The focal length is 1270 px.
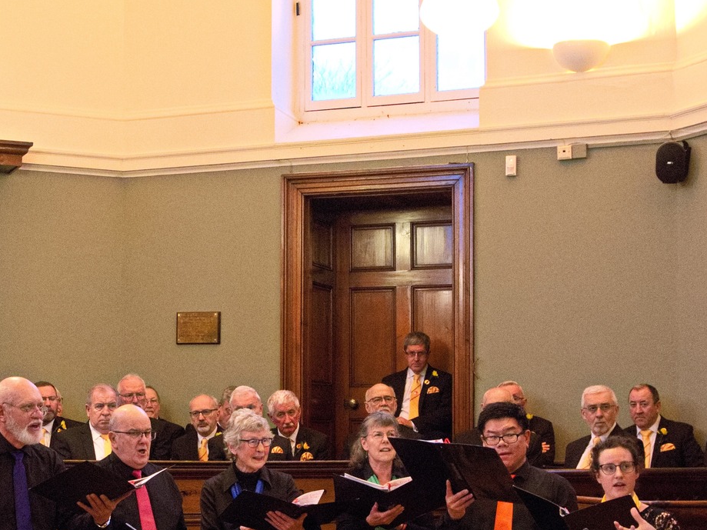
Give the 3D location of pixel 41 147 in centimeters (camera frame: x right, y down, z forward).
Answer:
(-221, -83, 885)

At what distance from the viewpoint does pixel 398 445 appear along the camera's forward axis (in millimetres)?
4233

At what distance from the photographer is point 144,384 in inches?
317

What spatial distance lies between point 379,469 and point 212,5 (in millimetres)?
4998

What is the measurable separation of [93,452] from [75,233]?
2.24 meters

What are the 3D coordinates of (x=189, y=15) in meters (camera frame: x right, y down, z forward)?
(-1.19, -1.80, 9.19)

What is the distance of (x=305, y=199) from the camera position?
351 inches

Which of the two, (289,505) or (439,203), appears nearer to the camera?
(289,505)

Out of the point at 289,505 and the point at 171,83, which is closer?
the point at 289,505

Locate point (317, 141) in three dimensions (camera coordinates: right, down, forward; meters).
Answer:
(-0.26, -0.85, 8.83)

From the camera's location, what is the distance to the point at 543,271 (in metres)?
8.33

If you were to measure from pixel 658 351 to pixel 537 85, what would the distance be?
188cm

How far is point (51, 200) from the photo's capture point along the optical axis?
8888 mm

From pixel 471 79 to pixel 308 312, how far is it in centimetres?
197

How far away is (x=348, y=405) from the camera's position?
364 inches

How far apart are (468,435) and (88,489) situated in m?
4.05

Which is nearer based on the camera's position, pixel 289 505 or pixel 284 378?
pixel 289 505

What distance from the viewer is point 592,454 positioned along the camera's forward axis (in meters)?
5.94

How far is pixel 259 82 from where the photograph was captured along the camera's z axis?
355 inches

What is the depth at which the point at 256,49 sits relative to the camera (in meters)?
9.05

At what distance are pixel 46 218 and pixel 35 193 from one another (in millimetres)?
188
